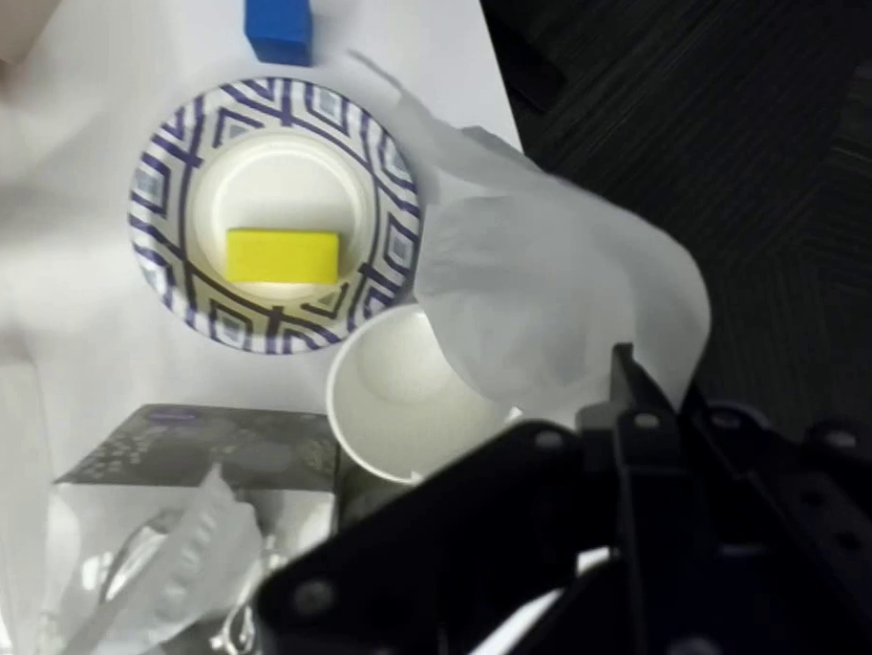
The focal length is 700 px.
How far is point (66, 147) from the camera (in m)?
0.389
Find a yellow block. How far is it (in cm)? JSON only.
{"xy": [284, 257], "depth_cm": 40.1}
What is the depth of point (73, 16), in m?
0.382
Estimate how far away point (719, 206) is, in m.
1.350
